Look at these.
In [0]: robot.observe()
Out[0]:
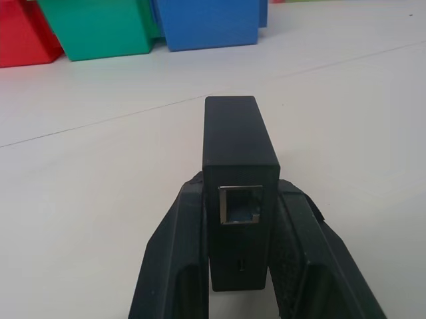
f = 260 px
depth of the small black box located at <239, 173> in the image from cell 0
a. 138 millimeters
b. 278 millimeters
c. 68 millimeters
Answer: c
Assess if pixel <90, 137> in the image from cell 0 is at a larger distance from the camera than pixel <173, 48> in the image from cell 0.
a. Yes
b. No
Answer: b
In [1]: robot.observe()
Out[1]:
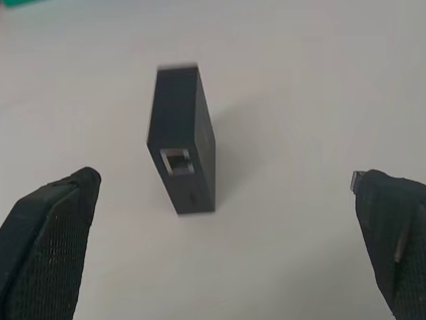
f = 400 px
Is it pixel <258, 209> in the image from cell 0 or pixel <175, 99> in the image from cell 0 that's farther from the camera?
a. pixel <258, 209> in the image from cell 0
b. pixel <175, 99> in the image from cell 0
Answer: b
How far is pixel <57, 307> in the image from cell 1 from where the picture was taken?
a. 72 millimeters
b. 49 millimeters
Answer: a
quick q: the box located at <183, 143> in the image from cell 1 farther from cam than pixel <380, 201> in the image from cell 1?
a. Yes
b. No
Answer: a
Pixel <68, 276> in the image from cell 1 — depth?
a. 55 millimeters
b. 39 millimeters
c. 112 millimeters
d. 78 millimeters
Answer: d
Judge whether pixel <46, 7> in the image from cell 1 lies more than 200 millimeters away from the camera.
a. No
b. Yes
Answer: b
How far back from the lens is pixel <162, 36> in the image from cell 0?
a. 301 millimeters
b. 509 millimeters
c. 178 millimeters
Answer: a
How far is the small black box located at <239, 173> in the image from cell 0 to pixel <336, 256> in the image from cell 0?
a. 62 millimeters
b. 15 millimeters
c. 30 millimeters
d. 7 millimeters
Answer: c
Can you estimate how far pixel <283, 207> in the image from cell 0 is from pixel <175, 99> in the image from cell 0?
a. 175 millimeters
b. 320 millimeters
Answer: a
